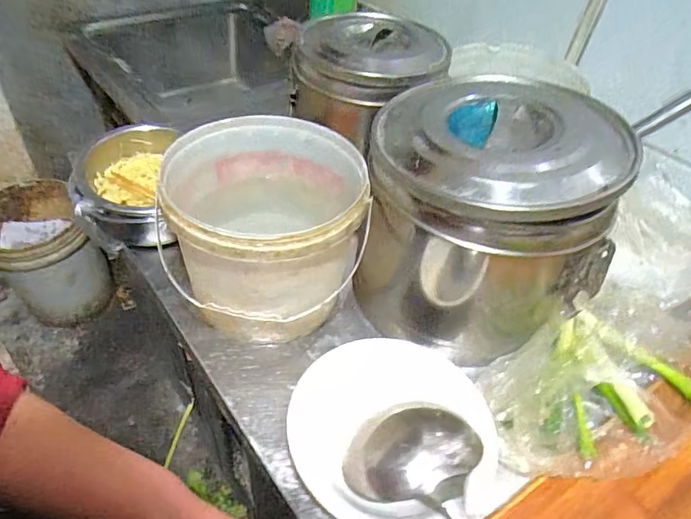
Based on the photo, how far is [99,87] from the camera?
1.174 m

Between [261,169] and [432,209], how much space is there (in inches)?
10.65

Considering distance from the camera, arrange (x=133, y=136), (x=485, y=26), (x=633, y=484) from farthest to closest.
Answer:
(x=485, y=26)
(x=133, y=136)
(x=633, y=484)

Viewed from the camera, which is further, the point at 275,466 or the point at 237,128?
the point at 237,128

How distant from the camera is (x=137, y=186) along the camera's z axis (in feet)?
2.176

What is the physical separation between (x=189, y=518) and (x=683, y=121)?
85.5cm

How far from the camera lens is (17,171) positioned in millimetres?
1294

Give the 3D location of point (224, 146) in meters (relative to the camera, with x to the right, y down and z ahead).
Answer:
(-0.153, -0.142, 0.595)

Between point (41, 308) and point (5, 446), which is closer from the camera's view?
point (5, 446)

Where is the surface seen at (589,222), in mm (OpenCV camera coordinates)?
(233, -35, 463)

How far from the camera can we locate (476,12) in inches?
48.73

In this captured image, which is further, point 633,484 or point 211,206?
point 211,206

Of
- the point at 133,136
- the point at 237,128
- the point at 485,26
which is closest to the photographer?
the point at 237,128

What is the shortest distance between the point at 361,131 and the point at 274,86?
0.569 meters

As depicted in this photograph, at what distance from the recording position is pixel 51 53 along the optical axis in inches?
45.15

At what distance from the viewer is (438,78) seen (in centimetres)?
61.2

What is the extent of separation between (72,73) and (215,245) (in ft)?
3.413

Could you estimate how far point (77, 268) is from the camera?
4.554 ft

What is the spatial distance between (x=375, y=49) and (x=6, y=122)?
1.110 meters

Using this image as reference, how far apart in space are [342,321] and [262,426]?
0.176m

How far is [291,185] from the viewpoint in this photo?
2.100ft

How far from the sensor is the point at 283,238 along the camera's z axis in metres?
0.442

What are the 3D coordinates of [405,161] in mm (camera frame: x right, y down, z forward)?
(60, -97, 478)
